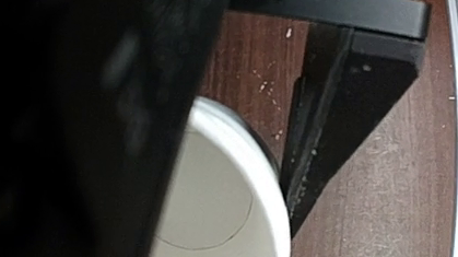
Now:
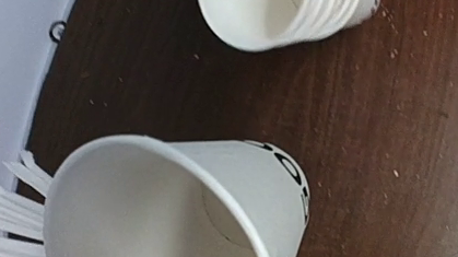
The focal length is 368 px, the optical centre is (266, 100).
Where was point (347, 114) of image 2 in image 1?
hidden
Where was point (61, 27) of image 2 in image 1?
out of view
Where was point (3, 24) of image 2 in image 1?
out of view
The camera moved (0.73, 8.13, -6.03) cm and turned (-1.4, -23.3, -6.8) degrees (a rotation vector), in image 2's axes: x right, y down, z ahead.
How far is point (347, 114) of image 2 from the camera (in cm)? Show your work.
In image 1: hidden, so can't triangulate
Estimated depth ≈ 37.0 cm
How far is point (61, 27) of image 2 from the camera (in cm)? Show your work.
In image 1: out of view, so can't triangulate
Estimated depth ≈ 56.8 cm
